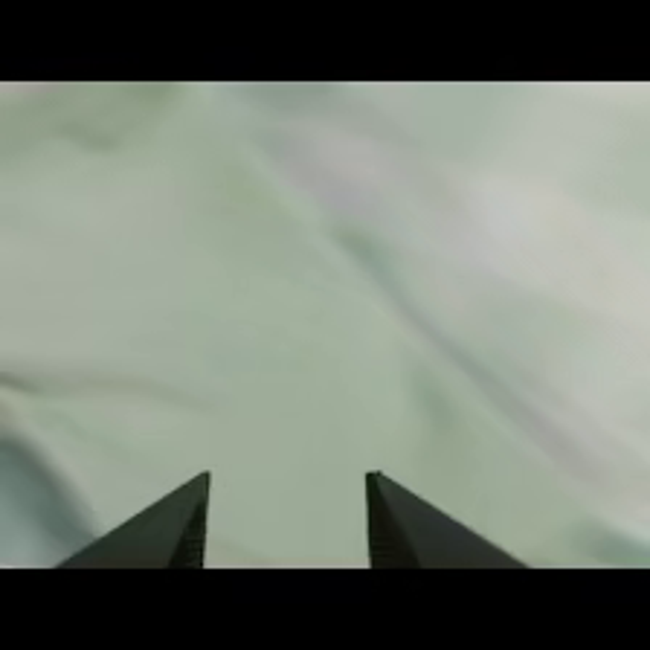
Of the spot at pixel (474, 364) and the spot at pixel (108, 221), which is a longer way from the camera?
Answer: the spot at pixel (108, 221)
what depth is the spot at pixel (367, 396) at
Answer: roughly 28.2 cm
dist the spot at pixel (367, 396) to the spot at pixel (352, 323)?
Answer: roughly 3.1 cm
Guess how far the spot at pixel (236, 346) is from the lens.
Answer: roughly 29.7 cm
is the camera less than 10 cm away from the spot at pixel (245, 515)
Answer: no
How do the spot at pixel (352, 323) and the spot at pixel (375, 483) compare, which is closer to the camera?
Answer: the spot at pixel (375, 483)
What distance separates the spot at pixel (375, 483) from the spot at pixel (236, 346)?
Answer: roughly 12.7 cm
